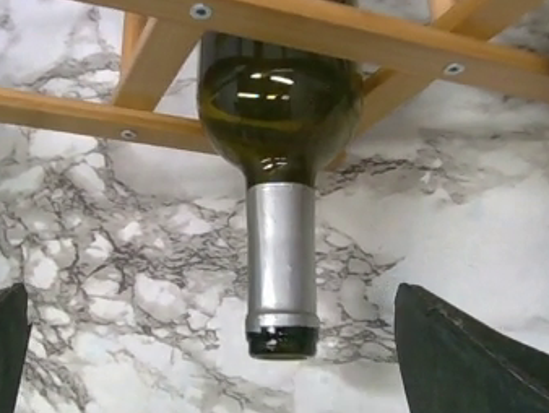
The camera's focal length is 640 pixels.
From where the picture was taken, the spot at pixel x=275, y=389 is about 33.0 cm away.
Depth-wise, of the spot at pixel x=320, y=386 and the spot at pixel x=289, y=233, the nearer is the spot at pixel x=289, y=233.
The camera's distance to the spot at pixel x=455, y=316 comes out to 12.0 cm.
The estimated depth of the spot at pixel x=234, y=160 from the camera is 27.2 cm.
Measured from the camera, the farther of the spot at pixel x=88, y=212 and the spot at pixel x=335, y=7 is the spot at pixel x=88, y=212.
